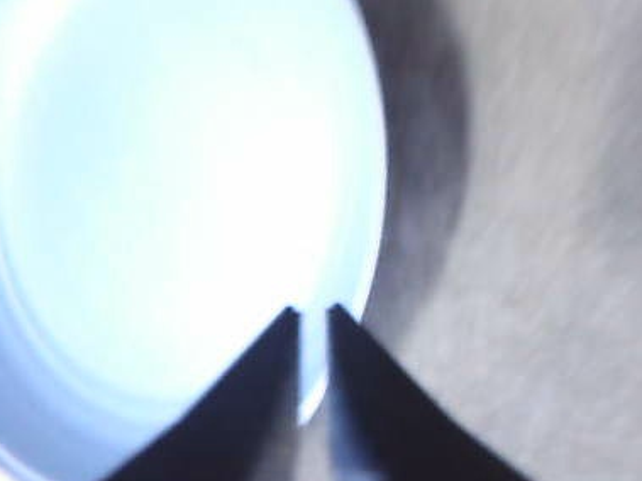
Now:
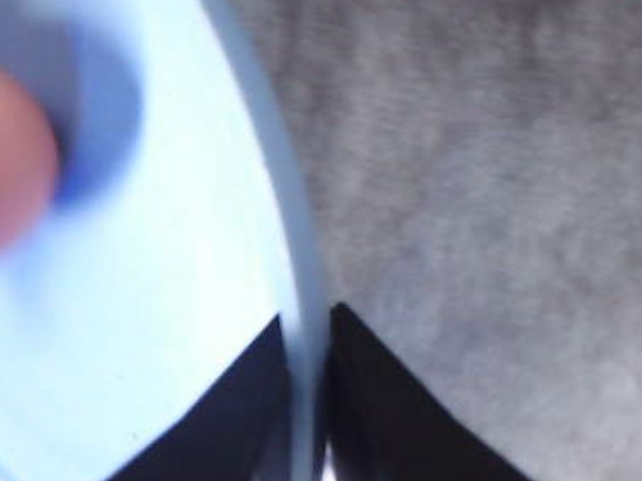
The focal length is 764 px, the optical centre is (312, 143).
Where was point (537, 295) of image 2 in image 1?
hidden
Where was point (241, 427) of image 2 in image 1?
on the gripper
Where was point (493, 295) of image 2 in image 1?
hidden
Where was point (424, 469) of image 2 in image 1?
on the gripper
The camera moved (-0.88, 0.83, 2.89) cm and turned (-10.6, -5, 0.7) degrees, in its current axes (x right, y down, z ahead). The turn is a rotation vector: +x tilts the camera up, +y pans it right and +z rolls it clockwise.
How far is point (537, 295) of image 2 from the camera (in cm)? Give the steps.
In image 1: hidden, so can't triangulate
Estimated depth: about 17.5 cm
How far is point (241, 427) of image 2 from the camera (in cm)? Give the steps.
In image 1: it moves with the camera, so can't triangulate
Estimated depth: about 8.3 cm
